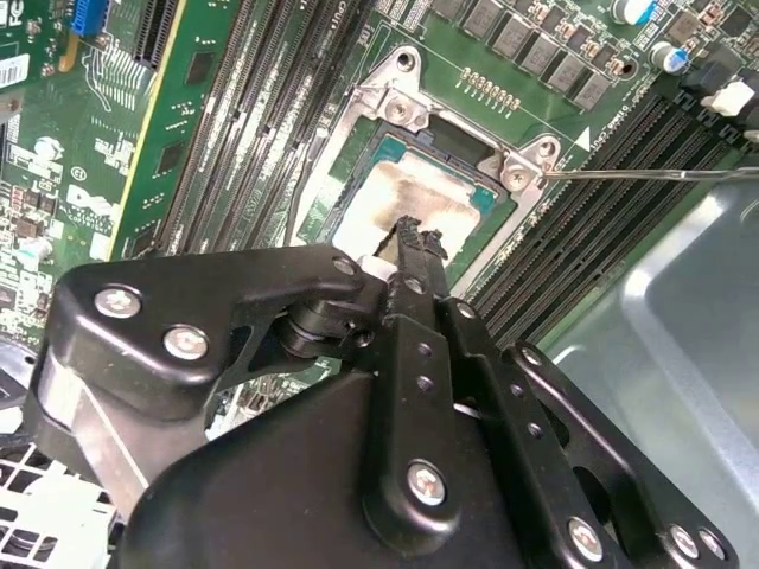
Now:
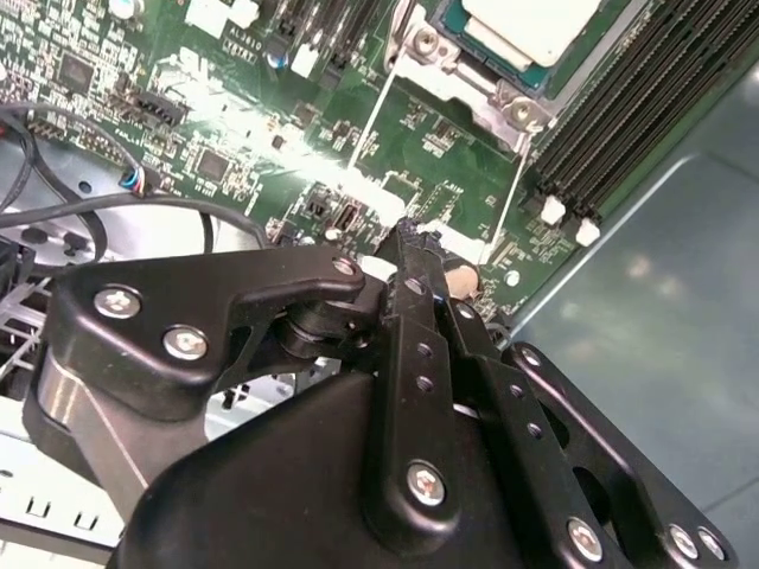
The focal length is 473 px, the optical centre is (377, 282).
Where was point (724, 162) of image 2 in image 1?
[598, 368]
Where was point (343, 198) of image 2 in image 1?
hidden
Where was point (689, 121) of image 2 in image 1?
[576, 312]
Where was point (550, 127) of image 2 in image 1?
hidden
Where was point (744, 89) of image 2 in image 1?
[622, 291]
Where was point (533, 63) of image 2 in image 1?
hidden
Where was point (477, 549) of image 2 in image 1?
on the gripper
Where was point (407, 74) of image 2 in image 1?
hidden
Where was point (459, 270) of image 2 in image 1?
hidden
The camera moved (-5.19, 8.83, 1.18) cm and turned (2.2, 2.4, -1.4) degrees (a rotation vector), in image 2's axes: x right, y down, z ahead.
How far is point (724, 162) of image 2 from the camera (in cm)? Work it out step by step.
Match in image 1: (598, 368)
Lens distortion: small
With the camera's turn undone = (598, 368) rotated by (-2.2, -2.4, 1.4) degrees = (574, 390)
Shift in y = 390 − 162 = 228 px
Pixels from centre = 390 − 282 = 108 px
Depth = (focal length × move down − pixels from centre × move ahead) ÷ shift = (473 × 8.83 − 108 × 1.18) ÷ 228 = (4176.59 − 127.44) ÷ 228 = 4049.15 ÷ 228 = 17.8 cm
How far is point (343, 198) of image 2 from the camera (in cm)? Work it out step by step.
Match in image 1: hidden, so can't triangulate
Depth by eye ≈ 20.7 cm
